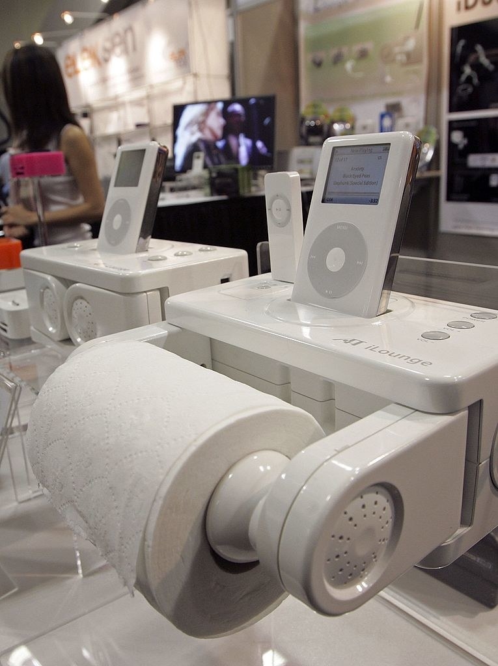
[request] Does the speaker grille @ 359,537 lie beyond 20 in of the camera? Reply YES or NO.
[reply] NO
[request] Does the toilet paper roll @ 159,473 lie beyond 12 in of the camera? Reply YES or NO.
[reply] YES
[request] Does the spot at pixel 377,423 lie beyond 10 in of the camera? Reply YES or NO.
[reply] YES
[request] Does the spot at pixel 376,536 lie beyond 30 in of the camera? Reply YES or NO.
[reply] NO
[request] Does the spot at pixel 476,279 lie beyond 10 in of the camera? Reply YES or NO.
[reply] YES
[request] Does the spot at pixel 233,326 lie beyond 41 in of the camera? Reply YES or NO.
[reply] NO
